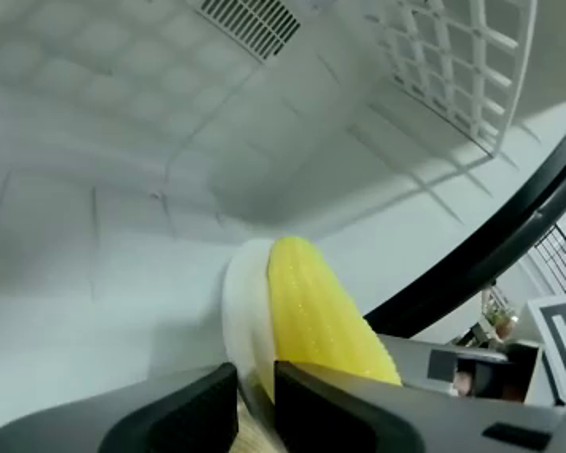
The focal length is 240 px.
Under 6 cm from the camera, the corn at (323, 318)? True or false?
False.
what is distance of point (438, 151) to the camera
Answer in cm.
Roughly 23.7 cm.
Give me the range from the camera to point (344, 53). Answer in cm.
Roughly 23.6 cm.
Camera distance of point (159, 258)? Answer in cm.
Roughly 15.8 cm.
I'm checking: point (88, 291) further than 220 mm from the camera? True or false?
False.
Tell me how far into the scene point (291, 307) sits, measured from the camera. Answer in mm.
Roughly 121 mm.
